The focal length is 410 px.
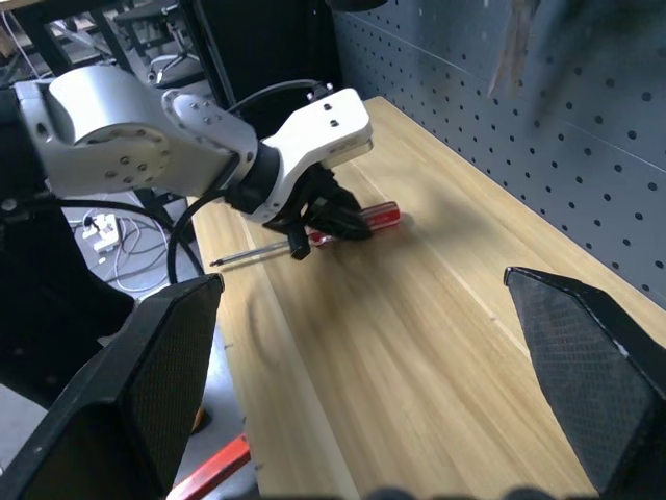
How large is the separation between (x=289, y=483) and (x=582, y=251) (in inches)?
10.48

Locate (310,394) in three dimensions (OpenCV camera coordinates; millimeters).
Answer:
(-12, 97, 279)

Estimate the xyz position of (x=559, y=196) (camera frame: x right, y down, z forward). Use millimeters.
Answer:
(178, -42, 313)

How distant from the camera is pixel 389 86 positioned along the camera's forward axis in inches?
20.10

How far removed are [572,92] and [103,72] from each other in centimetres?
28.1

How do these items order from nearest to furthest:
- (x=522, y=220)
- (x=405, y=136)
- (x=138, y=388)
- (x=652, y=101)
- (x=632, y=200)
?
(x=138, y=388) < (x=652, y=101) < (x=632, y=200) < (x=522, y=220) < (x=405, y=136)

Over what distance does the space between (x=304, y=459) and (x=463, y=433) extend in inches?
3.84

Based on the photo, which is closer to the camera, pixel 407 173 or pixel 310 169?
pixel 310 169

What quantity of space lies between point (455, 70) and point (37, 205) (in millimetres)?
342

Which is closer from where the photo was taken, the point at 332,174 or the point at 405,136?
the point at 332,174

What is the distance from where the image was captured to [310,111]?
0.293 m

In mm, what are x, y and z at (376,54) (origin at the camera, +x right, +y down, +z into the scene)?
(60, -246, 509)

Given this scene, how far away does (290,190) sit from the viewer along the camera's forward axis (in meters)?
0.289

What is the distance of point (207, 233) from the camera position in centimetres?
42.1

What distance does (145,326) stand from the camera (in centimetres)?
7.3

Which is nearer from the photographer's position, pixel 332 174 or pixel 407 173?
pixel 332 174

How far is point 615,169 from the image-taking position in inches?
10.18

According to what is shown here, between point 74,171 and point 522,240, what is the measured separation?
31.5 cm

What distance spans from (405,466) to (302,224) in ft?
0.591

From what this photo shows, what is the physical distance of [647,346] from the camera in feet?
0.212

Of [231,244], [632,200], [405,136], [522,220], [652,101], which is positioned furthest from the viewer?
[405,136]

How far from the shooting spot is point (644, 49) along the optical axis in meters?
0.212

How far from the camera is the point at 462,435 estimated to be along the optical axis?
0.789ft
